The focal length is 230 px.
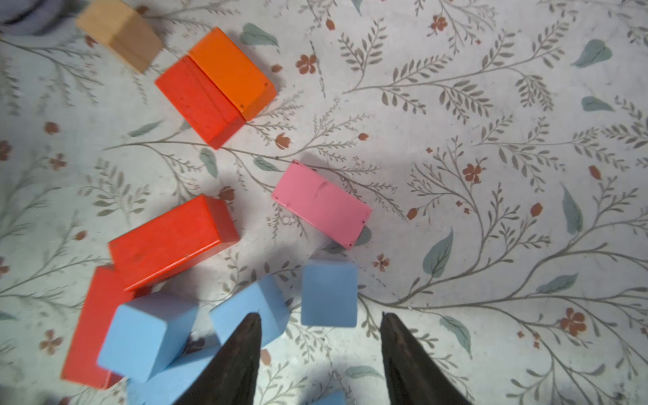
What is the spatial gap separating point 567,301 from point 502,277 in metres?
0.043

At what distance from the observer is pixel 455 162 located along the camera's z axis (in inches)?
6.37

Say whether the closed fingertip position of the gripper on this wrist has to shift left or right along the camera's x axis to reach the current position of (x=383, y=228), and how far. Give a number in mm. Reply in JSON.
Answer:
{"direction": "right", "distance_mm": 42}

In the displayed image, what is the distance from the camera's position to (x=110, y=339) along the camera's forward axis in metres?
0.122

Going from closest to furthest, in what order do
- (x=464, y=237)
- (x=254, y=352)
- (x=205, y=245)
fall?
(x=254, y=352)
(x=205, y=245)
(x=464, y=237)

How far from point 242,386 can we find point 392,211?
0.122 metres

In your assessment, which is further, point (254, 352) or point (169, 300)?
point (169, 300)

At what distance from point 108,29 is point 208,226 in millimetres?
142

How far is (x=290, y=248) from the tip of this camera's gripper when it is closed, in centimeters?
6.6

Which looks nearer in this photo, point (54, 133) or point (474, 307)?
point (474, 307)

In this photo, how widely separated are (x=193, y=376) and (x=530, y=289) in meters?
0.217

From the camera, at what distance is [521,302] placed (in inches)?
5.80

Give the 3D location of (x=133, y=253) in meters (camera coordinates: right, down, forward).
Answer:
(-0.108, 0.030, 0.130)

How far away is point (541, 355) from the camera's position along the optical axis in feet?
0.468

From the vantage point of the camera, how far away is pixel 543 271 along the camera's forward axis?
0.492 ft

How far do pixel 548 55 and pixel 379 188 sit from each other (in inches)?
6.49

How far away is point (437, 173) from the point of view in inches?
6.33

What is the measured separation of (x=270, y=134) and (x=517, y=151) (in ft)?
0.588

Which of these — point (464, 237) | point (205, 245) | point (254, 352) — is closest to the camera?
point (254, 352)

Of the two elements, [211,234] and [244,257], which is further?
[244,257]

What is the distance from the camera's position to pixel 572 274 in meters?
0.150

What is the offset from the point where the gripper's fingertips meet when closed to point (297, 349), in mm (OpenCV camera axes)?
(-16, 40, 51)

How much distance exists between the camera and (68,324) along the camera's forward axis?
15.1cm

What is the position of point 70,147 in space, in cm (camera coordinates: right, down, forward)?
(-18.7, -3.5, 16.8)

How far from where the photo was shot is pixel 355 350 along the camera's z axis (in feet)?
0.476

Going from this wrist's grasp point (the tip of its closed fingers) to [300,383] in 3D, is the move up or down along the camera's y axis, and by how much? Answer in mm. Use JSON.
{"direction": "down", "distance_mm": 59}

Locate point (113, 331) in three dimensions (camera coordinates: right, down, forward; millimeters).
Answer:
(-113, 68, 123)
